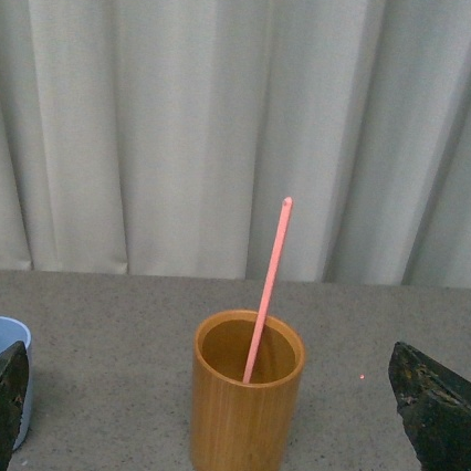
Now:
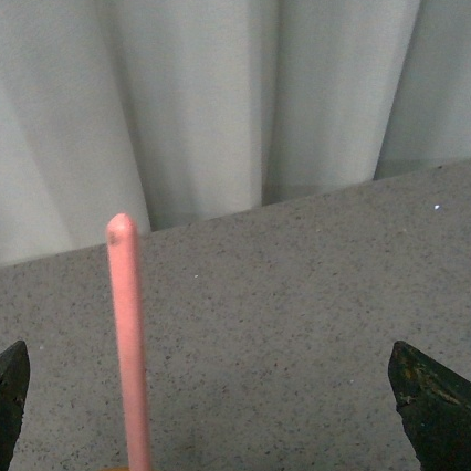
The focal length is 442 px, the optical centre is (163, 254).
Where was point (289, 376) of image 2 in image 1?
[322, 362]
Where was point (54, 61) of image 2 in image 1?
[234, 158]
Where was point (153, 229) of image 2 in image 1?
[246, 277]
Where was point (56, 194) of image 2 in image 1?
[203, 231]
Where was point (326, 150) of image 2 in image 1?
[371, 257]
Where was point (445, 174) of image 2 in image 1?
[449, 291]
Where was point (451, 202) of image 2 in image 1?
[449, 306]
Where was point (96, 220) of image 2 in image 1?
[217, 256]
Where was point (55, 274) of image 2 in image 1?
[183, 281]
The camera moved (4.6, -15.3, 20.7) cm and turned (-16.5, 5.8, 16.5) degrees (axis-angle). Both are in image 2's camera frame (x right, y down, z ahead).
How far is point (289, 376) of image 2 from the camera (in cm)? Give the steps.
In image 1: (322, 362)
Lens distortion: small
With the camera's turn undone = (322, 362) rotated by (16.5, -5.8, -16.5) degrees = (277, 192)
Parallax in y = 192 − 376 = -184 px
Pixels from centre = 192 − 254 = -62 px
Depth = (focal length × move down − pixels from centre × move ahead) ÷ parallax = (442 × (-15.3) − (-62) × 20.7) ÷ (-184) = (-6762.6 − (-1283.4)) ÷ (-184) = -5479.2 ÷ (-184) = 29.8 cm
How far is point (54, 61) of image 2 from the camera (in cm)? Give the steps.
In image 1: (234, 158)
Lens distortion: small
With the camera's turn undone = (234, 158) rotated by (16.5, -5.8, -16.5) degrees = (142, 2)
Parallax in x = 142 − 54 = 88 px
Pixels from centre = 142 − 163 = -21 px
Depth = (focal length × move right − pixels from centre × move ahead) ÷ parallax = (442 × 4.6 − (-21) × 20.7) ÷ 88 = (2033.2 − (-434.7)) ÷ 88 = 2467.9 ÷ 88 = 28.0 cm
